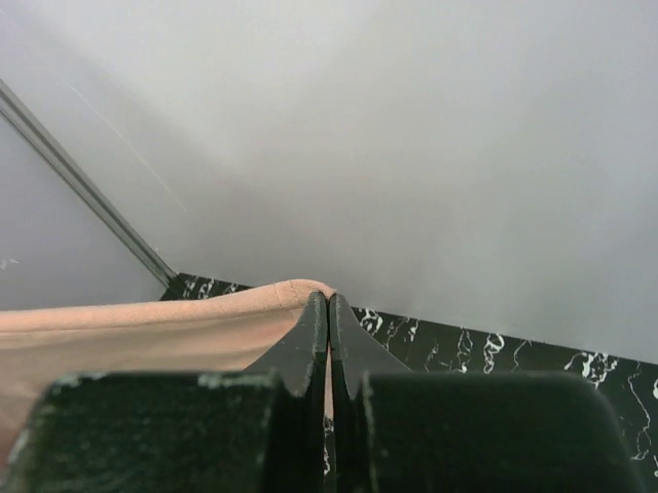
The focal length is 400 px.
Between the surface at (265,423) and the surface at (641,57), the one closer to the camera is the surface at (265,423).
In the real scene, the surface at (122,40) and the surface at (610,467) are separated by five hundred eighty-one millimetres, point to point.
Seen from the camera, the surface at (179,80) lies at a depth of four hundred eighty-seven millimetres.
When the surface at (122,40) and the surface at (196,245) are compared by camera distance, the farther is the surface at (196,245).
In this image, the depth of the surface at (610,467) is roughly thirty millimetres.
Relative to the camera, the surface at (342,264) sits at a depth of six hundred seventy millimetres.
